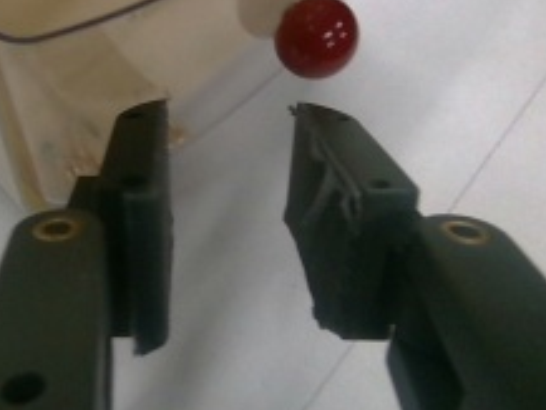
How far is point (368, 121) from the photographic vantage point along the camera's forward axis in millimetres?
177

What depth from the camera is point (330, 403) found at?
0.458ft

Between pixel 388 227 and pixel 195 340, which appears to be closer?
pixel 388 227

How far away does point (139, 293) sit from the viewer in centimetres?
8.4

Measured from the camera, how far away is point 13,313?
0.194ft

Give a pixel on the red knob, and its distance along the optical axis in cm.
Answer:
[315, 31], 11.0 cm

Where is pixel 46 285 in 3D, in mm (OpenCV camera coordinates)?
(-28, 10, 64)

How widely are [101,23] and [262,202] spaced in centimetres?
6.7

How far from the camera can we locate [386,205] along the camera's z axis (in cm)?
8.4

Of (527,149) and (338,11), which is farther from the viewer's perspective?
(527,149)

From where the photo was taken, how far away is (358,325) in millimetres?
93

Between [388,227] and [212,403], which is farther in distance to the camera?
[212,403]

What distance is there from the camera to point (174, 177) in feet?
0.50

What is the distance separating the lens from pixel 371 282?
89mm

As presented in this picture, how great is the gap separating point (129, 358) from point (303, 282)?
50mm

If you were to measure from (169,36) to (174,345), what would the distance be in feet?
0.28

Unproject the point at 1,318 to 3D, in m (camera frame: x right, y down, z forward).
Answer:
(-0.031, 0.013, 0.058)
